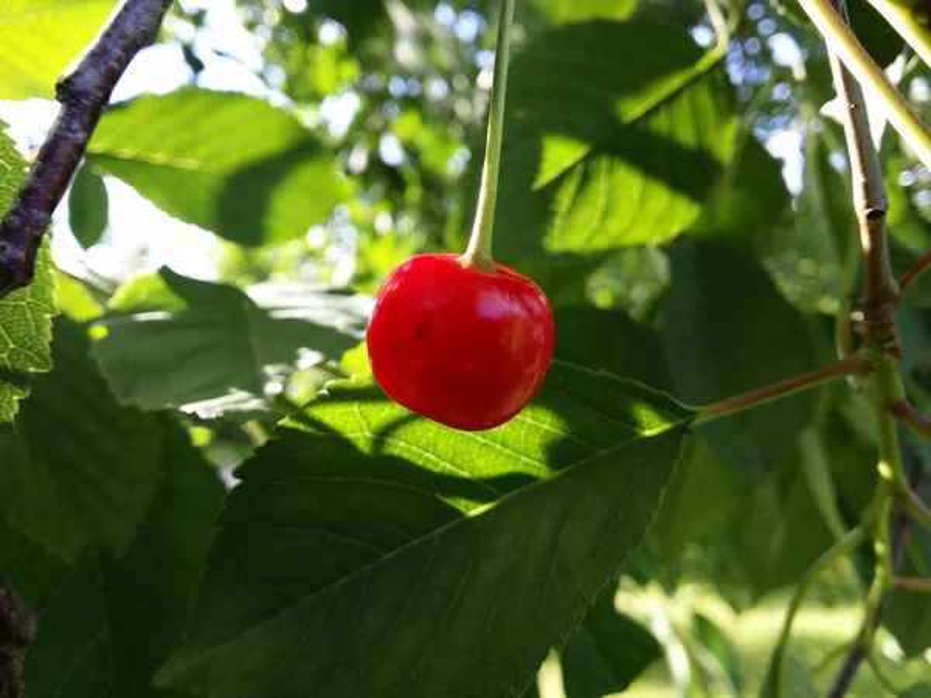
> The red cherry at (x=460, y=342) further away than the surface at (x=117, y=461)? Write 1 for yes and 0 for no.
0
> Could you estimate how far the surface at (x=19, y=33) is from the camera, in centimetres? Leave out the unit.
18.0
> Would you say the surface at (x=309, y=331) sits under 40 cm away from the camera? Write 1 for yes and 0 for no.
1
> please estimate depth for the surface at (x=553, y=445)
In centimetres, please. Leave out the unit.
18.0
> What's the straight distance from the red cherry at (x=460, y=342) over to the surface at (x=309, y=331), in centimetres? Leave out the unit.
6.1
